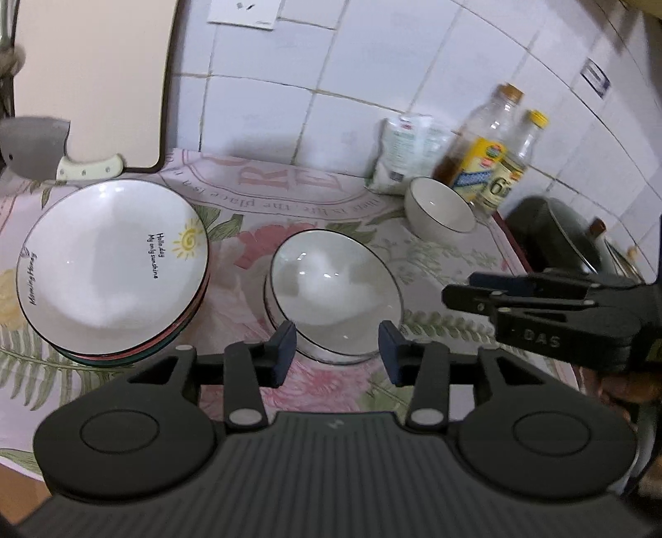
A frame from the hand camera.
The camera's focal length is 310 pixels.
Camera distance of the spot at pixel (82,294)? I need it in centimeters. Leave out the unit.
23.0
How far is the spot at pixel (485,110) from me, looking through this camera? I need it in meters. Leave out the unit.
0.426
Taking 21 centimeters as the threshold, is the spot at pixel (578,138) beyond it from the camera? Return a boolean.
true
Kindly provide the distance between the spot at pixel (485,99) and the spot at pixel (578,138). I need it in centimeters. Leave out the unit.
32.5
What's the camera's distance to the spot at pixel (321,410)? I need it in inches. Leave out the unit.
10.3
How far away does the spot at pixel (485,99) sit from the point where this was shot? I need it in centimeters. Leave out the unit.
42.5
